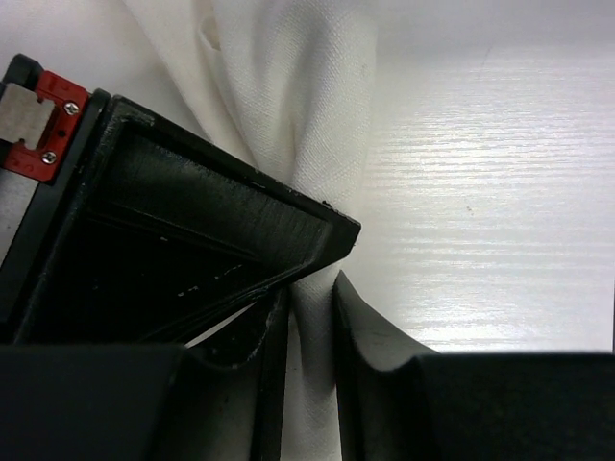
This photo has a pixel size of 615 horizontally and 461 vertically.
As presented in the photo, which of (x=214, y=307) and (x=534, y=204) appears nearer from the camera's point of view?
(x=214, y=307)

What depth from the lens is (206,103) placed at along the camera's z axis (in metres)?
0.151

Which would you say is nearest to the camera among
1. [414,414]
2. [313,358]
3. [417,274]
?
[414,414]

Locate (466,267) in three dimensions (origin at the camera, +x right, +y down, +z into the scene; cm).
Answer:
(6.1, 1.4, 14.9)

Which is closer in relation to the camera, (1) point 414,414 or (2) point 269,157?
(1) point 414,414

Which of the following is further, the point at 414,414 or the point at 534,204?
the point at 534,204

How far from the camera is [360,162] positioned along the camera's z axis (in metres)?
0.137

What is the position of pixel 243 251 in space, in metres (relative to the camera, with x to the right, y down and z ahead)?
(-0.019, 0.005, 0.102)

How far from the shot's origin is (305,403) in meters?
0.139

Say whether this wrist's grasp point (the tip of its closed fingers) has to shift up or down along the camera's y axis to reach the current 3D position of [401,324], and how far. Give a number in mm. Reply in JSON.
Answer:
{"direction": "down", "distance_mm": 19}

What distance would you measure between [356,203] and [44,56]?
0.496 feet

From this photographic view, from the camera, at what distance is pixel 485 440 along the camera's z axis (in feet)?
0.097

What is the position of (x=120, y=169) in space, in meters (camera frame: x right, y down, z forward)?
(-0.041, -0.013, 0.079)

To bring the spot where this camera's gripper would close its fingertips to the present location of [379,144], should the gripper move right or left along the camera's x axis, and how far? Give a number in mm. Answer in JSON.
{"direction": "right", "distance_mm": 28}

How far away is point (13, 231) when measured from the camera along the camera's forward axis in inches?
2.91

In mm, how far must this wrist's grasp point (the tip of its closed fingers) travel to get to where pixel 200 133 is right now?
75

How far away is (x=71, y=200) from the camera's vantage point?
0.250 ft

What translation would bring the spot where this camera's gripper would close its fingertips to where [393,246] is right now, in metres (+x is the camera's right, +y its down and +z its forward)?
(0.034, -0.013, 0.002)

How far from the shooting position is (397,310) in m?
0.153

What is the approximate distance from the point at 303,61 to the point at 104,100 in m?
0.081

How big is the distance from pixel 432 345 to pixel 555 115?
0.101 metres

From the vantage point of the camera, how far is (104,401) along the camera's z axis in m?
0.032

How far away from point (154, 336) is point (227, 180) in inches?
1.73

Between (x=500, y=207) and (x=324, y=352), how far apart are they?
0.088 metres

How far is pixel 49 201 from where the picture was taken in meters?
0.074

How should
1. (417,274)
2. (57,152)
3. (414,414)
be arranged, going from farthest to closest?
(417,274) → (57,152) → (414,414)

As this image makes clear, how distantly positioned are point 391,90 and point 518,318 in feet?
0.338
